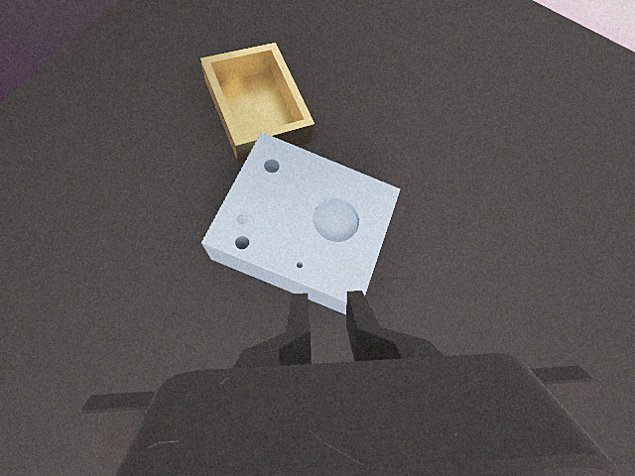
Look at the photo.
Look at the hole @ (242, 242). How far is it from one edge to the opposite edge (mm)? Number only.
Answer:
11
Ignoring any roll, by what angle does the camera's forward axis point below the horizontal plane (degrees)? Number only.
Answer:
70
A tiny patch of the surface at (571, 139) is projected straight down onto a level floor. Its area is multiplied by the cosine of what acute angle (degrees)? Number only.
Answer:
0
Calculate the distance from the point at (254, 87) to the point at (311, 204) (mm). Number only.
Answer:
167
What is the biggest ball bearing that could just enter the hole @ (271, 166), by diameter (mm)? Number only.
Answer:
13
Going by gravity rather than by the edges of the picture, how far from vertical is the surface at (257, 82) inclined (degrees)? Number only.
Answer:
90
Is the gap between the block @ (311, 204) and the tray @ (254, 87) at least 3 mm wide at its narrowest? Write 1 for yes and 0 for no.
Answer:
1
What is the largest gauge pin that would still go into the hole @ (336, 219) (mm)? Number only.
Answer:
37
